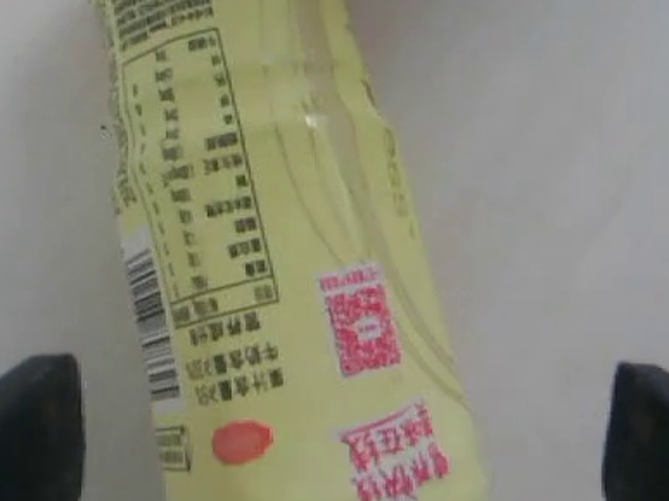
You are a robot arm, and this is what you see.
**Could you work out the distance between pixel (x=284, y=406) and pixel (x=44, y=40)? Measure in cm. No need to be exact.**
13 cm

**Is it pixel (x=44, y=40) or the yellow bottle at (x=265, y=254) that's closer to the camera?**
The yellow bottle at (x=265, y=254)

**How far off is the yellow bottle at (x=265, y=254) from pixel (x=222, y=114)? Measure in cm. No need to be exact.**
3 cm

